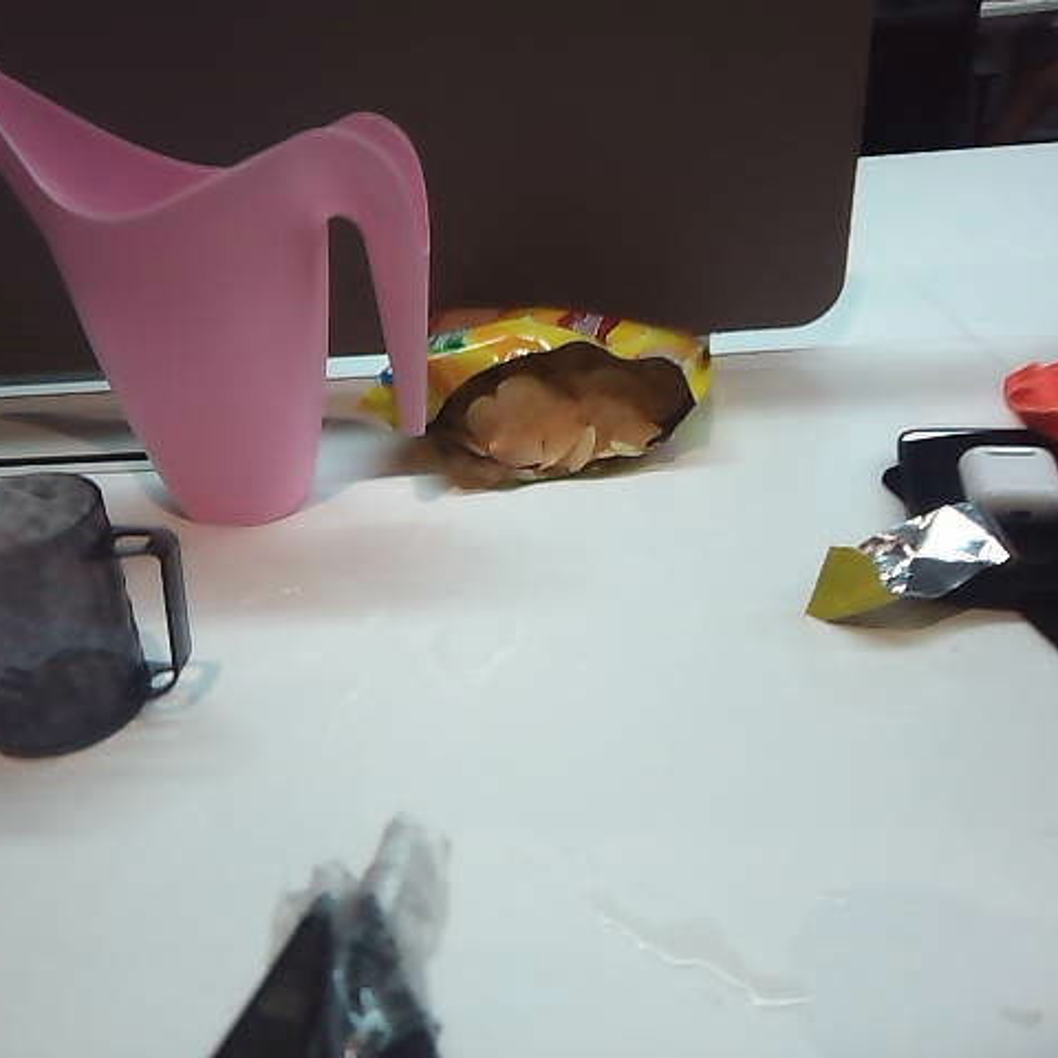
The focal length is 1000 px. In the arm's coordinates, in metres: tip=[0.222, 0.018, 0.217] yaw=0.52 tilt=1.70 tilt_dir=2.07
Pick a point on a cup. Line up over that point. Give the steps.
Cup: pixel (34, 616)
Spot straight below the gripper: below the image
Gap right in the image ≈ -0.166 m
Gap up in the image ≈ 0.269 m
Image right, in the arm's axes = (cos(yaw), sin(yaw)) = (cos(0.52), sin(0.52)) = (0.868, 0.497)
Image up, in the arm's axes = (-sin(yaw), cos(yaw)) = (-0.497, 0.868)
Move = gap right × image right + gap up × image up = -0.166 × (0.868, 0.497) + 0.269 × (-0.497, 0.868) = (-0.278, 0.151) m
Goal = tip + move = (0.222, 0.018) + (-0.278, 0.151) = (-0.056, 0.169) m
Length of the move = √((-0.278)² + 0.151²) = 0.316 m
Lined up to begin with (within 0.02 m)? 0.316 ≥ 0.02, so no
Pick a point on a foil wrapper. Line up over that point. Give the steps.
Foil wrapper: pixel (913, 563)
Spot straight below the gripper: below the image
Gap right in the image ≈ 0.200 m
Gap up in the image ≈ 0.333 m
Image right, in the arm's axes = (cos(yaw), sin(yaw)) = (cos(0.52), sin(0.52)) = (0.868, 0.497)
Image up, in the arm's axes = (-sin(yaw), cos(yaw)) = (-0.497, 0.868)
Move = gap right × image right + gap up × image up = 0.200 × (0.868, 0.497) + 0.333 × (-0.497, 0.868) = (0.008, 0.388) m
Goal = tip + move = (0.222, 0.018) + (0.008, 0.388) = (0.230, 0.406) m
Length of the move = √(0.008² + 0.388²) = 0.388 m
Lined up to begin with (within 0.02 m)? 0.388 ≥ 0.02, so no
